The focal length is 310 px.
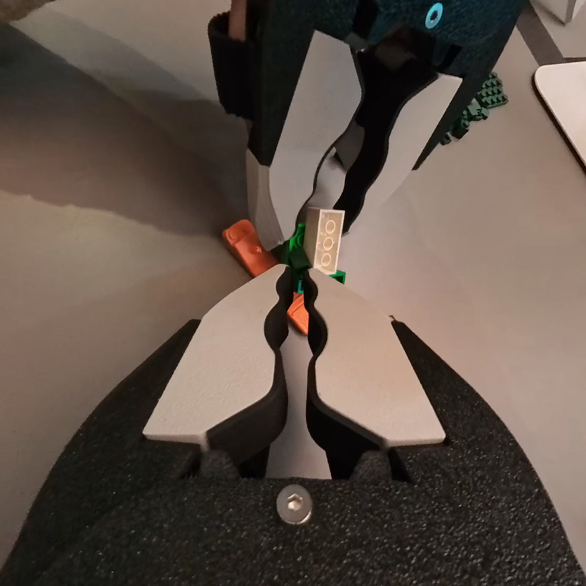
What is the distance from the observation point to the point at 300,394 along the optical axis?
6.16 inches

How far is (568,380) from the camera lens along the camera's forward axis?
204mm

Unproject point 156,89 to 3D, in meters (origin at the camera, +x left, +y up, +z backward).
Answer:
(0.081, 0.121, -0.182)

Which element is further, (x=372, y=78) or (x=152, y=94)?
(x=152, y=94)

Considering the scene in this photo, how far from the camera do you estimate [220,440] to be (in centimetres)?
6.4

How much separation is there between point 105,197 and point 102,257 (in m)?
0.032

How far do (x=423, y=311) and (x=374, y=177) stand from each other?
0.094 m

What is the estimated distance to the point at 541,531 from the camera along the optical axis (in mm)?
49

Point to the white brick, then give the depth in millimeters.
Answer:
[325, 240], 149 millimeters

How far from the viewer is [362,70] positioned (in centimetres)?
13.2

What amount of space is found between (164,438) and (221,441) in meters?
0.012

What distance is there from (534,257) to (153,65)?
0.959ft

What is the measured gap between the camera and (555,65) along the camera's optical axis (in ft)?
0.997

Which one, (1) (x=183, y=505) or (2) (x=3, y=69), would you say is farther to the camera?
(2) (x=3, y=69)

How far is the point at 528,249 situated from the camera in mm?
229

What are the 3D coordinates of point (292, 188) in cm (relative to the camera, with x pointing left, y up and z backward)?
(0.0, 4.2, -12.1)

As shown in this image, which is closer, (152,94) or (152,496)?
(152,496)

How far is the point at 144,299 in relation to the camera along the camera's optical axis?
0.149 metres
